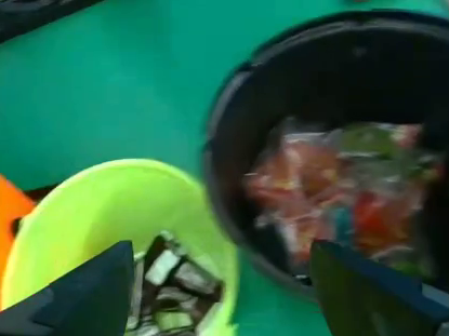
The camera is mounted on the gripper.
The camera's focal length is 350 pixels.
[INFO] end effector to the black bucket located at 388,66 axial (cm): 14.8
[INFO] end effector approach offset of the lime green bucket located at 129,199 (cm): 15.1
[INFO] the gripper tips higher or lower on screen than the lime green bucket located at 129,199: lower
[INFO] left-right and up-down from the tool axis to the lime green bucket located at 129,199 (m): left 0.060, down 0.040
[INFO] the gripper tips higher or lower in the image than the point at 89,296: higher
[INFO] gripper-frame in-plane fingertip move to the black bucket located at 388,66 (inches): right 4.6, up 2.1
